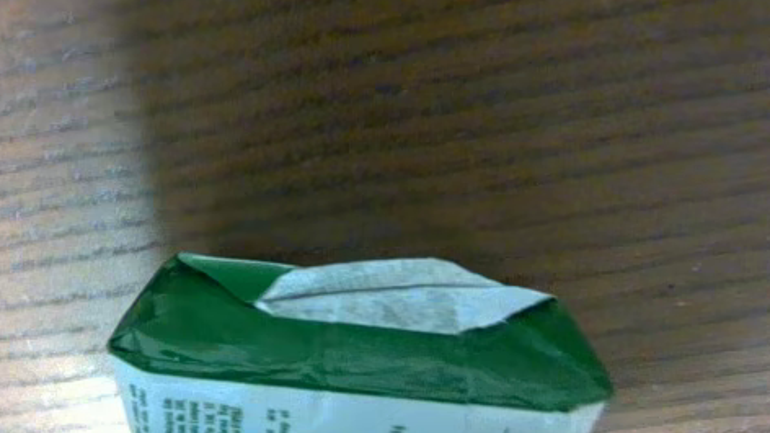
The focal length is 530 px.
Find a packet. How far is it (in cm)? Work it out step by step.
Pixel: (366, 396)
Edges: (126, 413), (599, 413)
Size in the image = 599 - 126 = 473 px
Real size ≈ 5.0 cm
Depth = focal length * real size / size in the image = 530 * 5.0 / 473 = 5.6 cm
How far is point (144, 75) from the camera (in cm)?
6.6
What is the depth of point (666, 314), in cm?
8.0
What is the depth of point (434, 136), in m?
0.068
